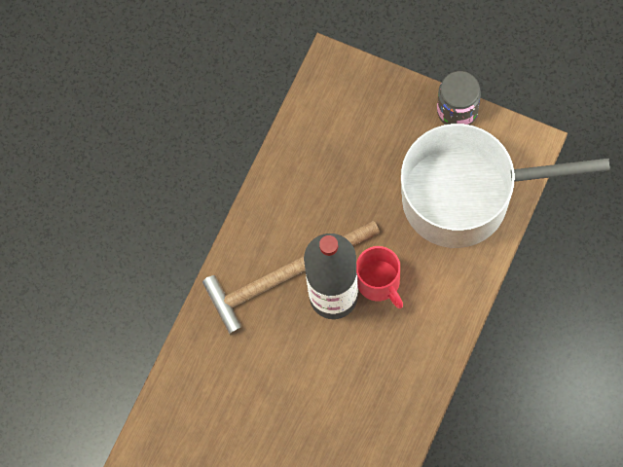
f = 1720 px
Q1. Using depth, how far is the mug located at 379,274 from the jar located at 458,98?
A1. 35 cm.

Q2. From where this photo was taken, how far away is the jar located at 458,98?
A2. 309 cm.

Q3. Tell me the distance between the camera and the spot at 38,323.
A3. 381 cm.

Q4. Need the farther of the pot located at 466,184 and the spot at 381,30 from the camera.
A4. The spot at 381,30.

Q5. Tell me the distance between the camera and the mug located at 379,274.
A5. 310 cm.

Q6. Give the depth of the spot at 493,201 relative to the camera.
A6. 313 cm.

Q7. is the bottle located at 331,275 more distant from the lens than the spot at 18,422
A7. Nope.

